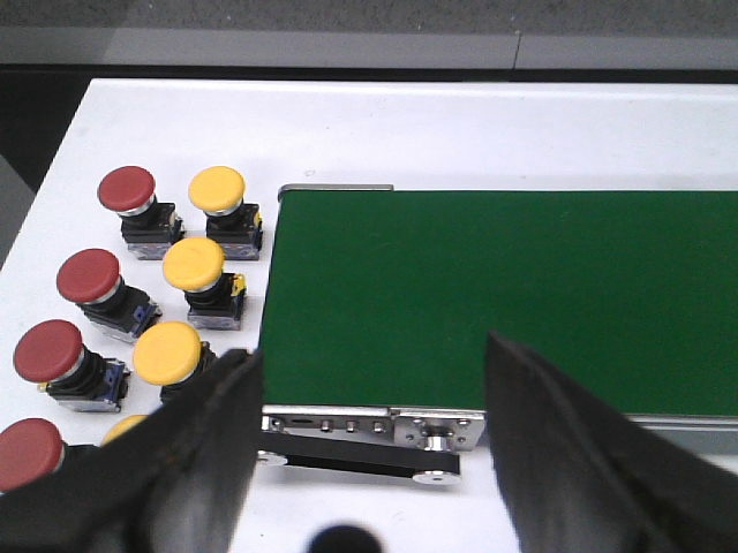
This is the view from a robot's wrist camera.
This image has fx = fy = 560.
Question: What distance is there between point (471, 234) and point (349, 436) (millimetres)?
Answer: Looks like 144 millimetres.

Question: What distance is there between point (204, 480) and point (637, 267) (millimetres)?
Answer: Looks like 319 millimetres.

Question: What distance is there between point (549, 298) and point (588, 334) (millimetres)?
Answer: Looks like 29 millimetres.

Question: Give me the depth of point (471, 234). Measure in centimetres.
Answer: Point (471, 234) sits about 36 centimetres away.

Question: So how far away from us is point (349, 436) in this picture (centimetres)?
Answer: The depth is 32 centimetres.

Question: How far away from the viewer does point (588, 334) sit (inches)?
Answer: Depth: 13 inches.

